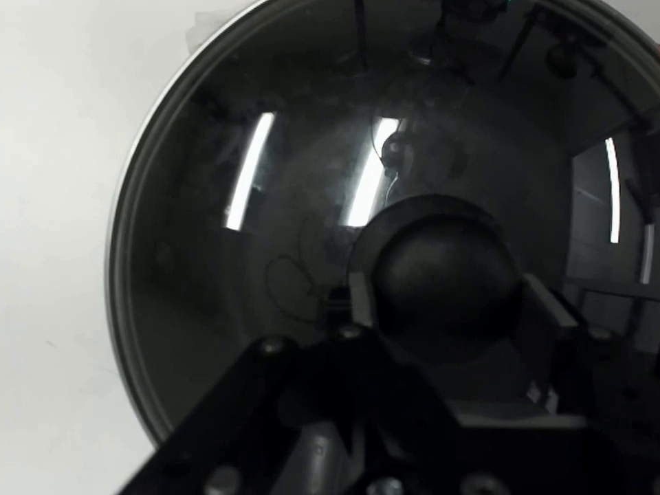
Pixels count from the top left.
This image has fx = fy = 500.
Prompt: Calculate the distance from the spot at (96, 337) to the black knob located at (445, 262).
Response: 25.7 cm

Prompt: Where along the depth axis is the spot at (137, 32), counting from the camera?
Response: Roughly 32.3 cm from the viewpoint.

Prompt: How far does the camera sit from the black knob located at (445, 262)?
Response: Looks like 15.4 cm.

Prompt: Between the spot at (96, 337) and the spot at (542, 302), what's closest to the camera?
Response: The spot at (542, 302), it seems.

